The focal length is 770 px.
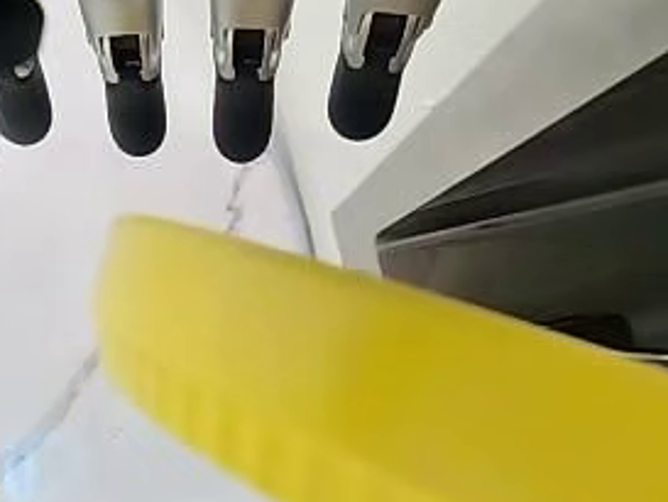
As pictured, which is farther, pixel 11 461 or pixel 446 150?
pixel 11 461

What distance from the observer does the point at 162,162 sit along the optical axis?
0.462m

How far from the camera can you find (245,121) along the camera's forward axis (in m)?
0.182

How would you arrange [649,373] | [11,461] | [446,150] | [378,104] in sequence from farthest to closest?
[11,461] > [446,150] > [378,104] > [649,373]

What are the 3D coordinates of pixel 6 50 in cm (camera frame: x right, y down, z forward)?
(-2.7, -1.7, 6.1)

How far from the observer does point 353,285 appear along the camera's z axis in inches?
4.82

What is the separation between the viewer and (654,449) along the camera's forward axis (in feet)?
0.358

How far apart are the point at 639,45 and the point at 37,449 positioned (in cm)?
39.5

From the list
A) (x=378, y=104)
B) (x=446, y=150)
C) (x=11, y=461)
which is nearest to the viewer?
(x=378, y=104)

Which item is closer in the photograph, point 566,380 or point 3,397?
point 566,380

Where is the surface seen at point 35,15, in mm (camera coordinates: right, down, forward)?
(-28, -22, 69)

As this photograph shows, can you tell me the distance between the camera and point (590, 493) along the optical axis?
107 mm

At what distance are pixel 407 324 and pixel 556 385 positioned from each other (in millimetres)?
21

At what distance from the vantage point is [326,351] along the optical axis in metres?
0.117

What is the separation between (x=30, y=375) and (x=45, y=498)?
2.85 inches

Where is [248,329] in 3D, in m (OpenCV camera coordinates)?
(-0.013, 0.012, 0.120)

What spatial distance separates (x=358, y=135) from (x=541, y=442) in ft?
0.300

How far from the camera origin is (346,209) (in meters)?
0.348

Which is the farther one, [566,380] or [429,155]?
[429,155]

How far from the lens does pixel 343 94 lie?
16.9 centimetres

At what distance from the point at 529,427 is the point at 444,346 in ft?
0.050

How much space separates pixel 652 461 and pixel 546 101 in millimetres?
92

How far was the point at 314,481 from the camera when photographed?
0.374 feet
